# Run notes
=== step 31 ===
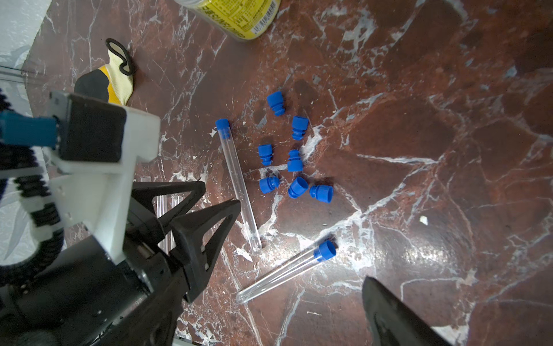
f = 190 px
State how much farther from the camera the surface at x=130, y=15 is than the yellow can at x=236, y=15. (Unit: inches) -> 5.2 inches
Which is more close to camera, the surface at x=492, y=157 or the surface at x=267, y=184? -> the surface at x=492, y=157
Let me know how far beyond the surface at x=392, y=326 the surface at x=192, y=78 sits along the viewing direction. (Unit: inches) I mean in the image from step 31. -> 7.6 inches
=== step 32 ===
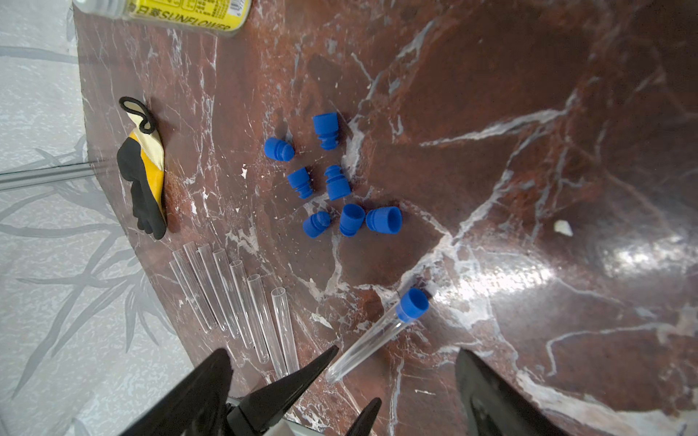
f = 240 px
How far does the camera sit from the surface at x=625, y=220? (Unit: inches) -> 3.8 inches
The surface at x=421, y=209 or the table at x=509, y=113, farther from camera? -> the surface at x=421, y=209
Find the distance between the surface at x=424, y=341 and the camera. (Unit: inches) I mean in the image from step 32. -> 6.9 inches
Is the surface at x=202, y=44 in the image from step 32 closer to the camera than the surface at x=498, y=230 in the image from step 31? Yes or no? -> no
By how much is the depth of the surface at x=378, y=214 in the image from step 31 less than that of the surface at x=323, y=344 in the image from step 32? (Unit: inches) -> 3.2 inches
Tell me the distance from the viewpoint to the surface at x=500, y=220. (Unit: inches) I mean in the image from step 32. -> 4.8 inches
